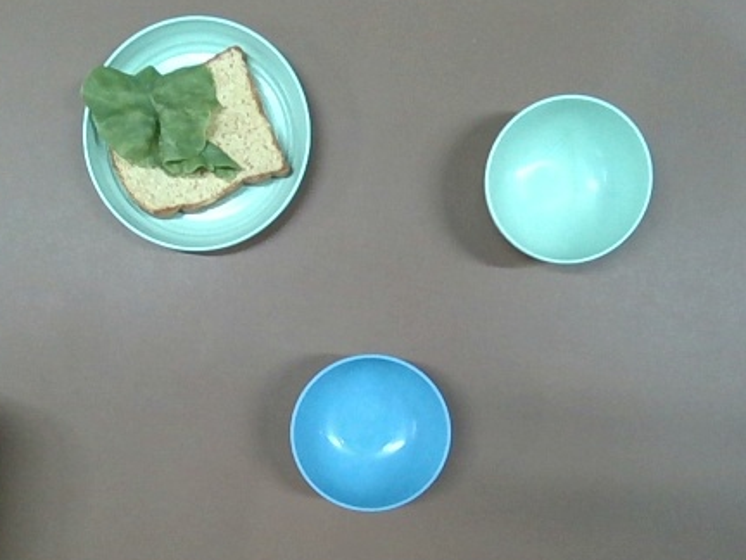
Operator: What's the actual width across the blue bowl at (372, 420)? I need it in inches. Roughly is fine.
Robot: 5 inches or so.
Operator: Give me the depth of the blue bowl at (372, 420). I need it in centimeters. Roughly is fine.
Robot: Roughly 62 centimeters from the viewpoint.
